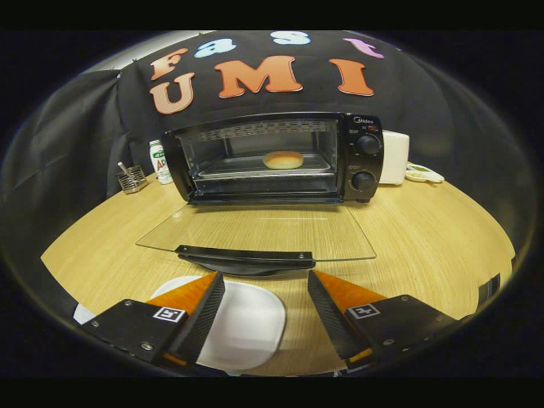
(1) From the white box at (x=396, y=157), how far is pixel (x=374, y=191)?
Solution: about 13.9 centimeters
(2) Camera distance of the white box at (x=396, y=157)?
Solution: about 31.3 centimeters
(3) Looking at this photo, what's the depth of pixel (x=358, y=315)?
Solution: about 6.4 centimeters
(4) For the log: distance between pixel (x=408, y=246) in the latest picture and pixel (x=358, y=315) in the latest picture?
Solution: about 18.8 centimeters
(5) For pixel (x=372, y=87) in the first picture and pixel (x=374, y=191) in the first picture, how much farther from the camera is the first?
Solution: about 26.8 centimeters
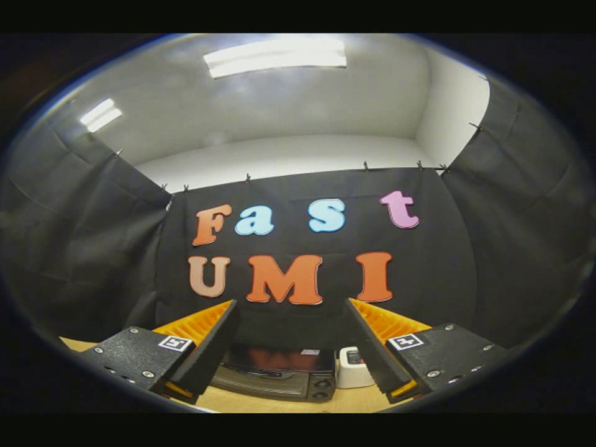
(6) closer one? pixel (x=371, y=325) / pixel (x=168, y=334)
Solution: pixel (x=168, y=334)
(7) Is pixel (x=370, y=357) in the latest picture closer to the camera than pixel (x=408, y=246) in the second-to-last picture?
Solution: yes
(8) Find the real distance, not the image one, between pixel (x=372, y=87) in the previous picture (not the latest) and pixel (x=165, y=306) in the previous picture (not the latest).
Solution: about 95.9 centimeters
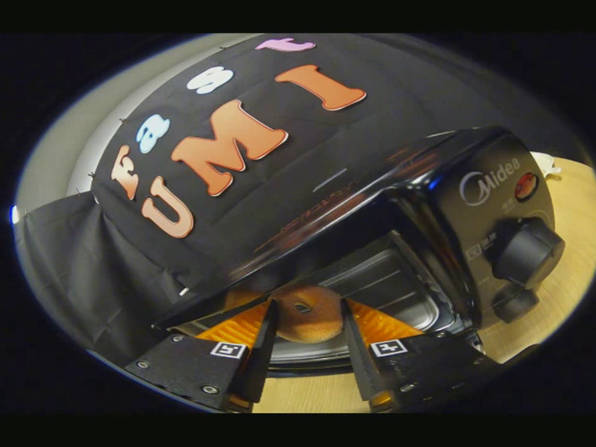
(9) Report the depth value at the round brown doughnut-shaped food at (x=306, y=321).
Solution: about 12.2 centimeters
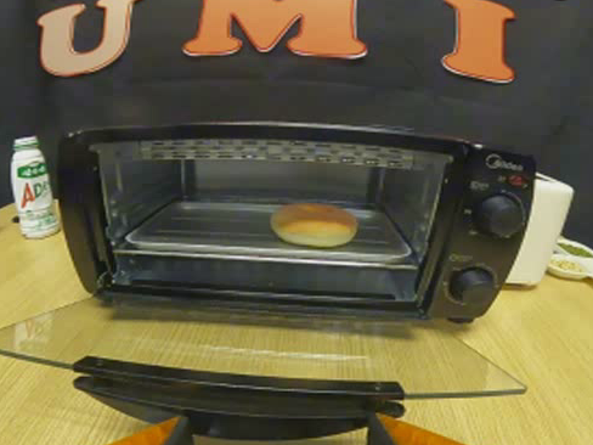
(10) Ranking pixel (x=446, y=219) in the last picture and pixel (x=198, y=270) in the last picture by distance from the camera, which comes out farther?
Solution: pixel (x=198, y=270) in the last picture
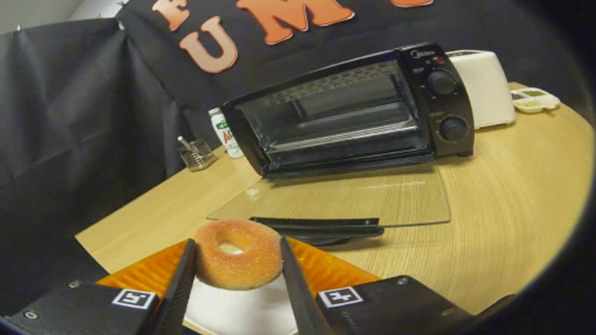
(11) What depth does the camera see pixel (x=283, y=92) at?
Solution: about 34.9 centimeters
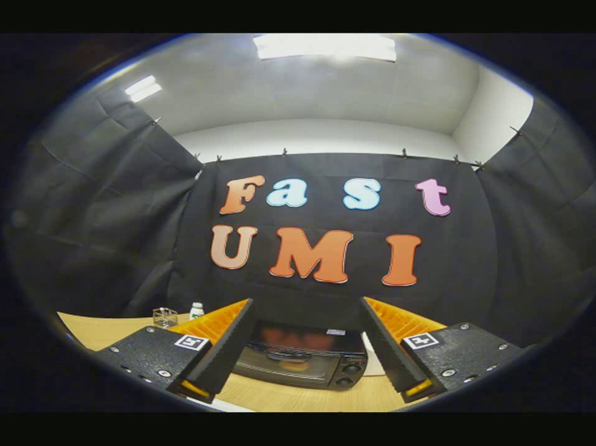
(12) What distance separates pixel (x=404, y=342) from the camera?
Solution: about 6.6 centimeters
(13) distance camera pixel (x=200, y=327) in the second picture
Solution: about 9.2 centimeters
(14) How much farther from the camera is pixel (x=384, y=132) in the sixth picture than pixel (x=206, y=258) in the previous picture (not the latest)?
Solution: 189.6 centimeters
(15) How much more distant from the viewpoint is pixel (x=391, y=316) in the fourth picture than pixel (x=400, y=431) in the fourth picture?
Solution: about 17.6 centimeters
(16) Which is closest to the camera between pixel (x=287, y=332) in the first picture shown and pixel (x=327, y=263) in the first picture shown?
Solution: pixel (x=287, y=332) in the first picture shown
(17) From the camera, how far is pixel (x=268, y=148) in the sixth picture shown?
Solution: about 207.0 centimeters
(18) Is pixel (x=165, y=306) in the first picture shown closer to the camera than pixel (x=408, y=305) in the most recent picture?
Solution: yes
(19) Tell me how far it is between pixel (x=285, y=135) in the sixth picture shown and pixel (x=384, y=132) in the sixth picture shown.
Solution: about 119.1 centimeters
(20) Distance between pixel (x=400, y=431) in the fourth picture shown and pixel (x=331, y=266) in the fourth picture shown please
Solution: about 19.5 centimeters
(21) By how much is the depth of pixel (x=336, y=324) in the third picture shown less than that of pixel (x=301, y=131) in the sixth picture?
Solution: 202.0 centimeters
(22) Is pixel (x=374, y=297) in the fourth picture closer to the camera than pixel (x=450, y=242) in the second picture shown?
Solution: yes
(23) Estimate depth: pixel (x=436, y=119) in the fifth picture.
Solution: about 25.8 centimeters
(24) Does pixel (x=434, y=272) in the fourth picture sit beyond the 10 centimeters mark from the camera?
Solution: yes
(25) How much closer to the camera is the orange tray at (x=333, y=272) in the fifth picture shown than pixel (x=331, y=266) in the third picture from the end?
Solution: 19.9 centimeters
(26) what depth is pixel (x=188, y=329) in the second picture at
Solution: about 8.6 centimeters
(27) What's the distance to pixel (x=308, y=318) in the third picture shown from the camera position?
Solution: about 12.4 centimeters
